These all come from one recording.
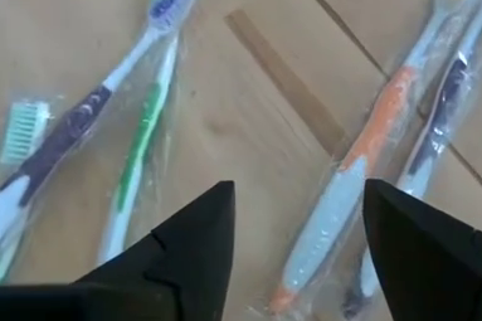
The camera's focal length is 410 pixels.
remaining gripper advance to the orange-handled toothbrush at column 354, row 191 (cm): 5.5
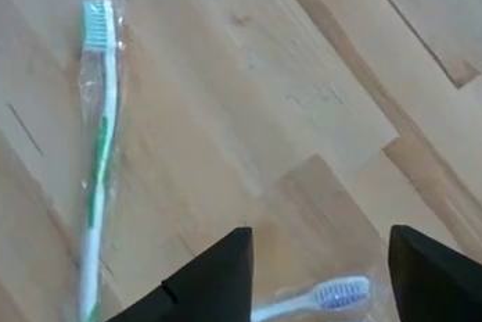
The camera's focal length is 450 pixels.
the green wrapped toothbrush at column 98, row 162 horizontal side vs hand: left
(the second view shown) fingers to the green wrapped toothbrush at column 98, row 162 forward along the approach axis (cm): 13.7
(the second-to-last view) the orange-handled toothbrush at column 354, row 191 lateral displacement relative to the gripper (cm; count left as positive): -2.4
